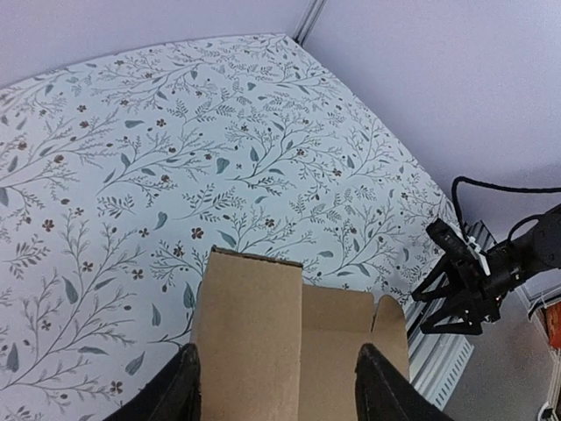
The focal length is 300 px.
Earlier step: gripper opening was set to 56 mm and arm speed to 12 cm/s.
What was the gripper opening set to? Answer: The gripper opening was set to 56 mm.
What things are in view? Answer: Cardboard box, patterned cloth, black grippers, cable
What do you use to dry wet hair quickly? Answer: A hair dryer
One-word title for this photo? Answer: Cardboard
What's the camera depth reading for the box wall at (250,333)? No need to be exact. Answer: 16 centimeters
Let me know the depth of the surface at (127,341). No need to be exact. Answer: 27 centimeters
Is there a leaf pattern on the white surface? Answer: Yes, leaves and small flowers
What's the distance between the box wall at (250,333) and the surface at (127,341)? No need to be exact. Answer: 20 centimeters
